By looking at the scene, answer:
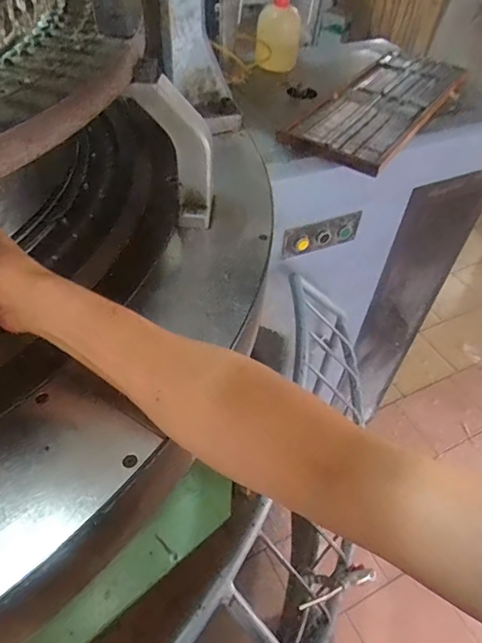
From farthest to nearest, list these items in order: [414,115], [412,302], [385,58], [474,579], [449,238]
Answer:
[412,302]
[449,238]
[385,58]
[414,115]
[474,579]

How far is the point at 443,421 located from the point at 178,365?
1708 mm

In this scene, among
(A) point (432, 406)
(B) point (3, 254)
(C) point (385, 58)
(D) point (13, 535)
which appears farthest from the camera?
(A) point (432, 406)

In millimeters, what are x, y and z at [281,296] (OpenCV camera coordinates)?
(81, -49, 910)

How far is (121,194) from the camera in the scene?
23.04 inches

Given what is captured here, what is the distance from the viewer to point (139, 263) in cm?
51.3

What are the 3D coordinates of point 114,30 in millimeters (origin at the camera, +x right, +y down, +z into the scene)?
(-123, -283, 447)

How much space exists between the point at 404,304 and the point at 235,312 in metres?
0.872

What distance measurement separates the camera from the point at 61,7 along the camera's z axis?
0.517 metres

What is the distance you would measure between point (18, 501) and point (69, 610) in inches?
36.55

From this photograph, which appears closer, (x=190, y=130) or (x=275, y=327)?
(x=190, y=130)

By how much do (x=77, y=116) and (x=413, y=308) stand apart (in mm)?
1081

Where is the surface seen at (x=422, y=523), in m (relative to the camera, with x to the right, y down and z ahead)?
(0.111, 0.124, 0.281)

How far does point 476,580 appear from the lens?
0.259m

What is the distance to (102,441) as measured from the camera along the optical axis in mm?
388

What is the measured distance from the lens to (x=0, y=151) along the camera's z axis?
1.025 ft

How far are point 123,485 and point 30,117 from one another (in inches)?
10.84

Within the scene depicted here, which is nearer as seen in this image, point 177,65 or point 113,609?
point 177,65

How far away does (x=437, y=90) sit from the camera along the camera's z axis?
886mm

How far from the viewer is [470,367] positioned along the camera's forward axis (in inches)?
78.98

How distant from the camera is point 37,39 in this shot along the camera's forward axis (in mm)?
440

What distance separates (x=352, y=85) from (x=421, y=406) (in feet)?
4.310
